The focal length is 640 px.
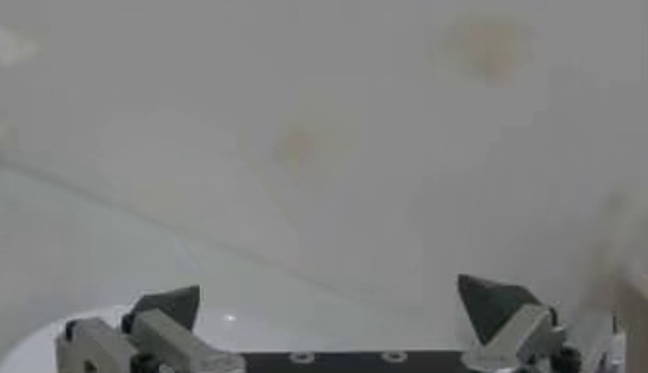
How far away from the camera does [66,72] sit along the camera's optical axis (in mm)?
682

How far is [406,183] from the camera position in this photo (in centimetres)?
72.3

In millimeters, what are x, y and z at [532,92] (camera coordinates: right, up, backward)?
(226, 103, -697)

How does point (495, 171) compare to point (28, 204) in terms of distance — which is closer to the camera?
point (28, 204)

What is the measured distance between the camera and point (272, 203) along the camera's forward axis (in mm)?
726

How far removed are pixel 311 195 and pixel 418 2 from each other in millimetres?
239

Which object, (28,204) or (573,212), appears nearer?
(28,204)

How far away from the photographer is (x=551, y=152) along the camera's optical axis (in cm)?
71.6

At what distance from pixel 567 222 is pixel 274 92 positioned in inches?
14.33

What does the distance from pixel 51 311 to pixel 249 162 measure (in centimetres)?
28.4

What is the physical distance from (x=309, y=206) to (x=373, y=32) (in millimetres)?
206

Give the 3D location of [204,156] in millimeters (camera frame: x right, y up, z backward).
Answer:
(-134, 34, -709)

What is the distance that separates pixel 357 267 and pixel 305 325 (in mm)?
137

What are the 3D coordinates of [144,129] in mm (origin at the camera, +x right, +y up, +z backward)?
(-199, 64, -700)

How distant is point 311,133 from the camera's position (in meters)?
0.70

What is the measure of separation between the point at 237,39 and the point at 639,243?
20.15 inches

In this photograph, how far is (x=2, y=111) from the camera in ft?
2.27

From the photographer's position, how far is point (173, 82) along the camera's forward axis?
687 millimetres

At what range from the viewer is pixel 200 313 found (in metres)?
0.53

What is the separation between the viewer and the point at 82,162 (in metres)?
0.71
